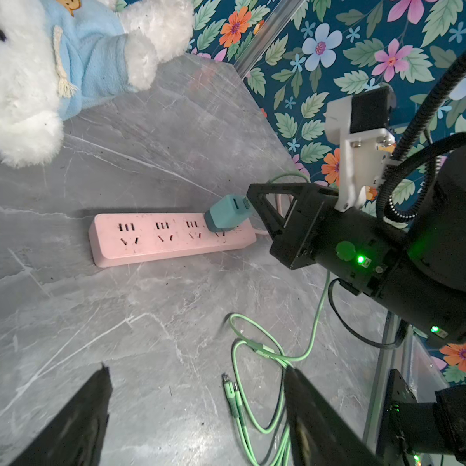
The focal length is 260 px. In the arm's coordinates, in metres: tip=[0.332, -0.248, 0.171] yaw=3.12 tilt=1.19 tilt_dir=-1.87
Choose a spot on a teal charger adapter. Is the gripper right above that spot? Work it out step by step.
Teal charger adapter: at (227, 214)
Spot straight below the gripper: (85, 413)
Error right in the picture ≈ 0.094 m
Error up in the picture ≈ 0.182 m
Picture right, in the arm's axes = (cos(yaw), sin(yaw)) = (cos(3.12), sin(3.12)) = (-1.000, 0.022)
Picture up, in the arm's axes = (-sin(yaw), cos(yaw)) = (-0.022, -1.000)
Move = error right * picture right + error up * picture up = 0.094 * (-1.000, 0.022) + 0.182 * (-0.022, -1.000) = (-0.098, -0.180) m
New position = tip + move = (0.332, -0.248) + (-0.098, -0.180) = (0.234, -0.428) m
Length of the move = sqrt((-0.098)^2 + (-0.180)^2) = 0.205 m
Lined up (within 0.02 m)? 0.205 >= 0.02, so no
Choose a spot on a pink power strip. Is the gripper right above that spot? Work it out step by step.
Pink power strip: at (165, 238)
Spot straight below the gripper: (85, 413)
Error right in the picture ≈ 0.036 m
Error up in the picture ≈ 0.149 m
Picture right, in the arm's axes = (cos(yaw), sin(yaw)) = (cos(3.12), sin(3.12)) = (-1.000, 0.022)
Picture up, in the arm's axes = (-sin(yaw), cos(yaw)) = (-0.022, -1.000)
Move = error right * picture right + error up * picture up = 0.036 * (-1.000, 0.022) + 0.149 * (-0.022, -1.000) = (-0.039, -0.148) m
New position = tip + move = (0.332, -0.248) + (-0.039, -0.148) = (0.293, -0.396) m
Length of the move = sqrt((-0.039)^2 + (-0.148)^2) = 0.153 m
Lined up (within 0.02 m)? 0.153 >= 0.02, so no
